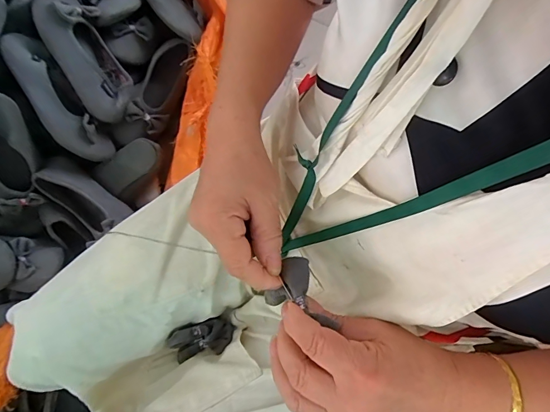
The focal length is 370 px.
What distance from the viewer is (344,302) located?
0.33 meters

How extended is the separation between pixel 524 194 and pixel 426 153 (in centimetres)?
5.6

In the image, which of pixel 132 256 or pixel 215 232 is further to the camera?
pixel 132 256

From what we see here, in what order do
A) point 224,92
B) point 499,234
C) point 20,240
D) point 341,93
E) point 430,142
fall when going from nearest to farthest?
point 499,234
point 430,142
point 341,93
point 224,92
point 20,240

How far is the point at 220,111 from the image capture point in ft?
0.97

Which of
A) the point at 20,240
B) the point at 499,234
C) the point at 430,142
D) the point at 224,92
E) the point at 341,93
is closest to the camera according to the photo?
the point at 499,234

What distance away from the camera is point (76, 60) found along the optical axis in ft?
2.10

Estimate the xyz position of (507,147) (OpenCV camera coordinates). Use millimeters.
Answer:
(114, -29, 175)

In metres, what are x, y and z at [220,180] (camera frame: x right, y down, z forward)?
(-0.040, -0.019, 0.271)

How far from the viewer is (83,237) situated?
665mm

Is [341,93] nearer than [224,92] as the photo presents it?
Yes

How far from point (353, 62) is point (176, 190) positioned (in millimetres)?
290

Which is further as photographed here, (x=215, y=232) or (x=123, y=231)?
(x=123, y=231)

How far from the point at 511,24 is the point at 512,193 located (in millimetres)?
77

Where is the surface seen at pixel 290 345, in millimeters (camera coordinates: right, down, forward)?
(11, 99, 260)

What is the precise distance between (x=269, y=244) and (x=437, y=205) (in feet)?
0.42

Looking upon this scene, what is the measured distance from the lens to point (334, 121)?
23.3 cm

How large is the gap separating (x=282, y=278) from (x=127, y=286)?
193 mm

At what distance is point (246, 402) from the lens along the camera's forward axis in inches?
14.77

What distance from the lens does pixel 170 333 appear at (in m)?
0.45

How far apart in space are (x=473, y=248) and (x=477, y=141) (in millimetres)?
56

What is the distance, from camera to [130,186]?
695 mm

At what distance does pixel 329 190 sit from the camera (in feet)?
0.89
